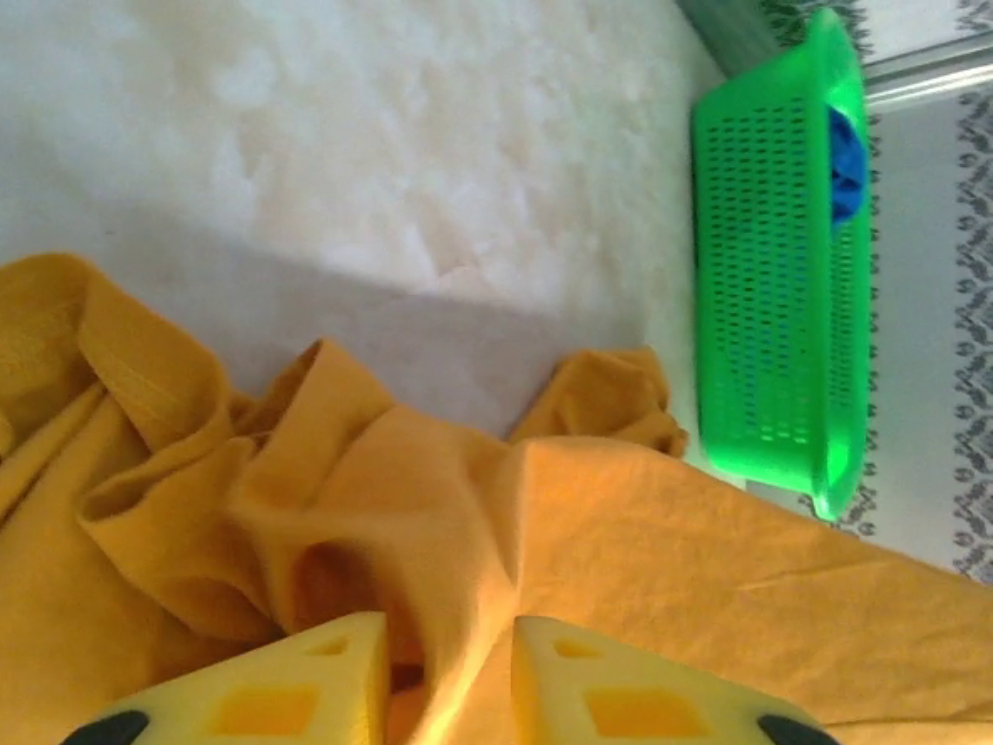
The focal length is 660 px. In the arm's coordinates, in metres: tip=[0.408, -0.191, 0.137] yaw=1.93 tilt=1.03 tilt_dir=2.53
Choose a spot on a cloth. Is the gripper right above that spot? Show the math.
Cloth: pixel (134, 519)
Going straight down, the gripper lands at: (159, 577)
Gap right in the image ≈ -0.005 m
Gap up in the image ≈ 0.013 m
Image right, in the arm's axes = (cos(yaw), sin(yaw)) = (cos(1.93), sin(1.93)) = (-0.352, 0.936)
Image up, in the arm's axes = (-sin(yaw), cos(yaw)) = (-0.936, -0.352)
Move = gap right · image right + gap up · image up = -0.005 · (-0.352, 0.936) + 0.013 · (-0.936, -0.352) = (-0.010, -0.009) m
Goal = tip + move = (0.408, -0.191) + (-0.010, -0.009) = (0.398, -0.200) m
Distance to move = √((-0.010)² + (-0.009)²) = 0.013 m
Lined up (within 0.02 m)? 0.013 < 0.02, so yes
